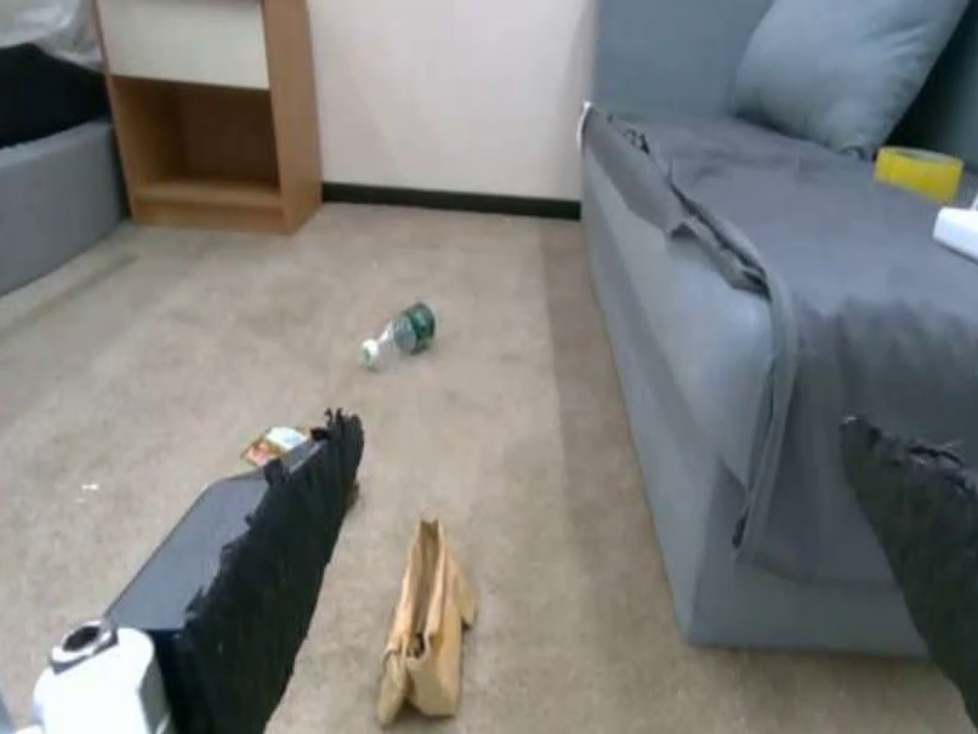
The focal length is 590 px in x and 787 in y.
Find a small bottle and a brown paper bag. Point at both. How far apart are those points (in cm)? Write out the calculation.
Small bottle: pixel (409, 331), depth ≈ 109.0 cm
Brown paper bag: pixel (437, 596), depth ≈ 60.0 cm
Offset across the image ≈ 30.9 cm
Depth offset = 109.0 − 60.0 = 49.0 cm
Straight-line distance = √(offset across the image² + depth offset²) = √(30.9² + 49.0²) = 57.9 cm
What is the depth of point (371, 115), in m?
1.795
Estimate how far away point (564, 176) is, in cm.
189.0
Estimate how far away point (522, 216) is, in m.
1.912
